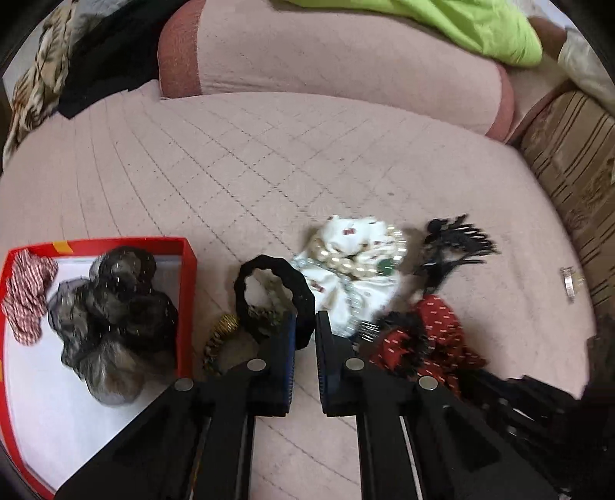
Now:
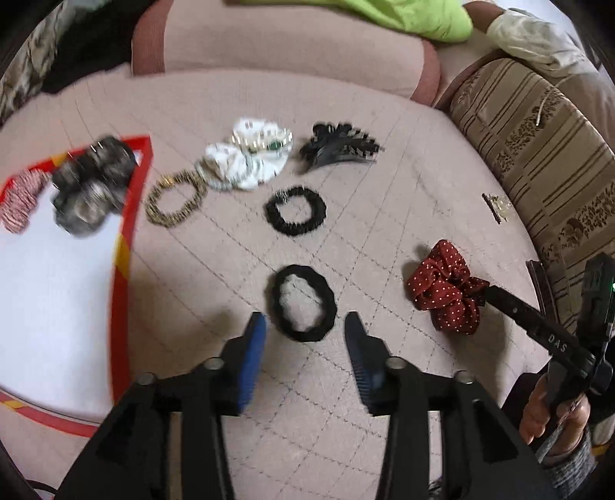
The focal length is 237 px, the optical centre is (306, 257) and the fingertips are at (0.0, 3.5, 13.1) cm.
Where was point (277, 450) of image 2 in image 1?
out of view
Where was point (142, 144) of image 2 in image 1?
[180, 248]
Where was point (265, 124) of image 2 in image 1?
[371, 226]
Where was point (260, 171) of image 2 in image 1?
[365, 308]
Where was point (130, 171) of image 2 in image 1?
[170, 323]
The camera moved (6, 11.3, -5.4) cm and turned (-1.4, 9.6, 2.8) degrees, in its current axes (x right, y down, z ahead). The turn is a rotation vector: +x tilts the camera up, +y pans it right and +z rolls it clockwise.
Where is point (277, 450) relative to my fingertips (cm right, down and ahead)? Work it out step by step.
Match in image 1: out of view, so can't triangulate
Depth by eye ≈ 12.0 cm
Right of the camera ≈ -2.0 cm
Down from the camera ≈ 13.1 cm
From the fingertips = (right, down, depth) - fingertips = (-2.0, 13.1, 12.0) - (0.0, 3.5, 13.1) = (-2.0, 9.6, -1.1) cm
Between the fingers? no
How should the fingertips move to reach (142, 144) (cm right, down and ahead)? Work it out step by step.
Match in image 1: (180, 248)
Lens distortion: too large to triangulate
Depth by eye ≈ 18.2 cm
Right of the camera ≈ -17.0 cm
Down from the camera ≈ -11.8 cm
From the fingertips = (right, down, depth) - fingertips = (-17.0, -11.8, 18.2) - (0.0, 3.5, 13.1) = (-17.0, -15.3, 5.1) cm
Between the fingers? no
